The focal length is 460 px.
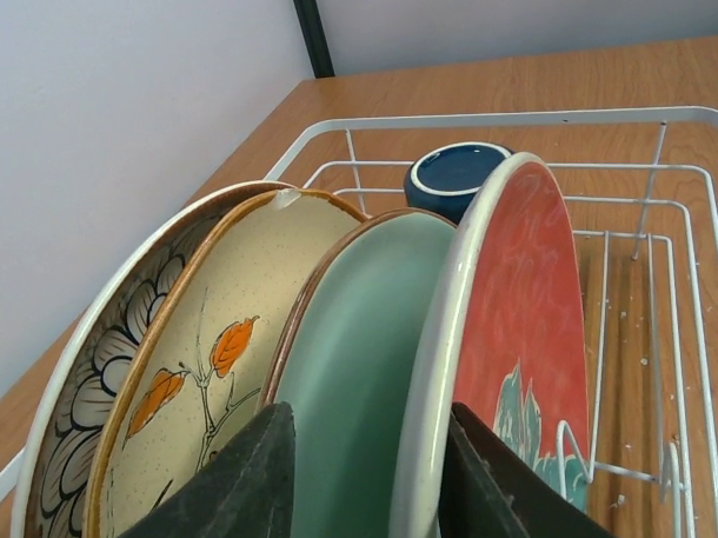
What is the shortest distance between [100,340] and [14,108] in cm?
40.8

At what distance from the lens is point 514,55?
76.4cm

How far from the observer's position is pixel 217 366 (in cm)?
17.3

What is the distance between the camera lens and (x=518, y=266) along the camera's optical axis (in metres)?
0.169

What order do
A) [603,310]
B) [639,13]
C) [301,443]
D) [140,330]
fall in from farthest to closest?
[639,13], [603,310], [140,330], [301,443]

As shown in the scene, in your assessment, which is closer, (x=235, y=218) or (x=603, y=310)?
(x=235, y=218)

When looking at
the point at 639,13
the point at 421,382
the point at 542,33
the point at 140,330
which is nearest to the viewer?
the point at 421,382

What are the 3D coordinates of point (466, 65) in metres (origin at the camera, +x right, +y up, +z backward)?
(0.172, 0.325, -0.730)

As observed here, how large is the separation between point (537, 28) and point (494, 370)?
739 mm

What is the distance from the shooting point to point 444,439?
2.95 inches

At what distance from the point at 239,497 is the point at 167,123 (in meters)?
0.605

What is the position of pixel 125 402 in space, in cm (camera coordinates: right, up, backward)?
(-6.5, -3.7, -12.6)

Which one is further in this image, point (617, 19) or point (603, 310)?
point (617, 19)

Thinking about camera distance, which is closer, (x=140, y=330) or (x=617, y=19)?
(x=140, y=330)

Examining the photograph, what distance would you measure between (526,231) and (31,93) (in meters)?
0.483

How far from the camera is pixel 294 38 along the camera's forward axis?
818 millimetres

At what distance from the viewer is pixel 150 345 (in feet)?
0.434

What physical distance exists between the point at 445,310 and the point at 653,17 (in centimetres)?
80.5

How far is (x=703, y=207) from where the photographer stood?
0.389 metres

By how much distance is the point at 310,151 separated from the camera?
0.632 metres

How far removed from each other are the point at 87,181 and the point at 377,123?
0.325m

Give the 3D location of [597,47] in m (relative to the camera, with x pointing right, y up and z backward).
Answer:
(0.373, 0.346, -0.712)

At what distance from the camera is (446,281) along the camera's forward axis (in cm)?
8.6
